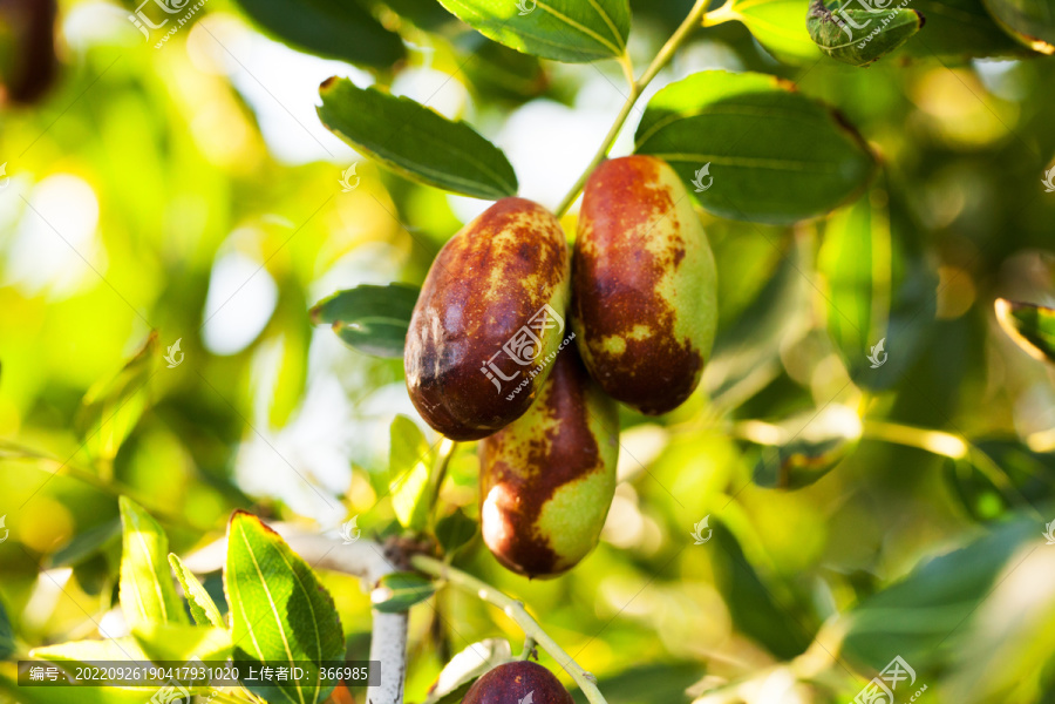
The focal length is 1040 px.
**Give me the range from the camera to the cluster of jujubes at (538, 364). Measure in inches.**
about 4.7 in

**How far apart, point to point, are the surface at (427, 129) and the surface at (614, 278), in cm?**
about 3.8 cm

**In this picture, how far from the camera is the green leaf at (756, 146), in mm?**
about 150 mm

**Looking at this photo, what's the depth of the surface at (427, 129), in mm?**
about 145 mm

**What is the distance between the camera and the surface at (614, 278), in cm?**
about 12.7 cm

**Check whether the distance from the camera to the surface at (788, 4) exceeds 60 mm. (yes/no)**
yes

